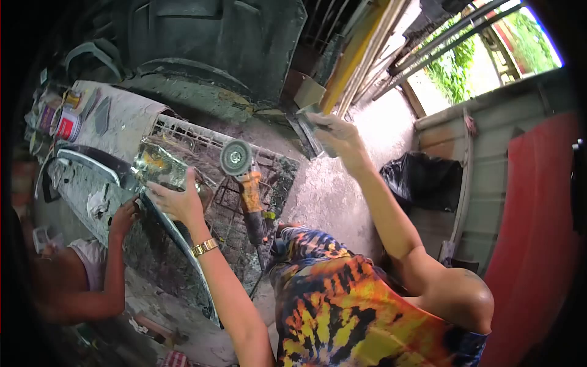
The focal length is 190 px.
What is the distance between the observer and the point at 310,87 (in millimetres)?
1159

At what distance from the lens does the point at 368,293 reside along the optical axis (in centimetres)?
22.2

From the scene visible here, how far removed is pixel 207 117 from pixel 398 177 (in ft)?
5.654

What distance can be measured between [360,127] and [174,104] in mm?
1696

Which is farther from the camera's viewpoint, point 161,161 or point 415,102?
point 415,102

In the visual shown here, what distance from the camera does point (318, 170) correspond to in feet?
4.881

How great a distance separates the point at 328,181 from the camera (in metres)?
1.490

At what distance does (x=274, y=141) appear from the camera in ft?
4.749

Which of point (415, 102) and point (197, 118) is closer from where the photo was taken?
point (197, 118)

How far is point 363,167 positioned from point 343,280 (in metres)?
0.201

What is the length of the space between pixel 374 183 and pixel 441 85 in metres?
2.709

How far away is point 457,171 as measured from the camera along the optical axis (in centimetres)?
103.5

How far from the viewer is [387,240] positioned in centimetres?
34.4

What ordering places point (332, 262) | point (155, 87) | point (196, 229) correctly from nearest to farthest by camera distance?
point (196, 229), point (332, 262), point (155, 87)

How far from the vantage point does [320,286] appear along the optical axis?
0.319 metres

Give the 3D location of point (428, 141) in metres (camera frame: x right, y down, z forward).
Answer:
(1.351, -0.482, 1.580)

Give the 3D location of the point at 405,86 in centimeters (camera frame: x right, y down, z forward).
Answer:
(121.8, -116.5, 167.0)

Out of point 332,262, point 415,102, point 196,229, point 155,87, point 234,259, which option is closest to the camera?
point 196,229

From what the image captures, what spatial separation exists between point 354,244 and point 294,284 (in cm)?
120.3

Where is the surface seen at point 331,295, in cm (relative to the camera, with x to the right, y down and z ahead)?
(5.2, 17.9, 27.2)

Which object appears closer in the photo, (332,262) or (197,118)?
(332,262)

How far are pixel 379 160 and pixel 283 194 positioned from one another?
1.367 meters

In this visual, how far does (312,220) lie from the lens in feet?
4.753
